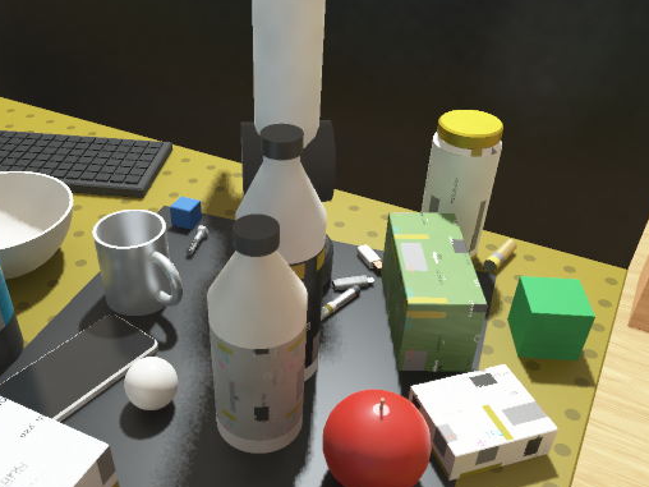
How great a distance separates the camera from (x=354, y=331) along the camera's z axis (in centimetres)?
61.6

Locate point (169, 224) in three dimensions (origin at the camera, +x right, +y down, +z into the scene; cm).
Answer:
(-17.8, -2.2, 75.3)

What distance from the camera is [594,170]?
85.5cm

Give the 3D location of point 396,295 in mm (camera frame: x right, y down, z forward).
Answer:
(63, 47, 590)

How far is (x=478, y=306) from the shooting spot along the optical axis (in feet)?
1.765

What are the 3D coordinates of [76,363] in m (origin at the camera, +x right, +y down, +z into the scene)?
(-0.214, 0.103, 0.551)

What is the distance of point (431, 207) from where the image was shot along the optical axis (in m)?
0.679

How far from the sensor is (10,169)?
2.665 ft

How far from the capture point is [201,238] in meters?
0.720

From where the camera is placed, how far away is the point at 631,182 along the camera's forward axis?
84.2 cm

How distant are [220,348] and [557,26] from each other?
0.576 m

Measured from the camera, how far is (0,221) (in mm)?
715

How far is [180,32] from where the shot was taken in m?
1.027
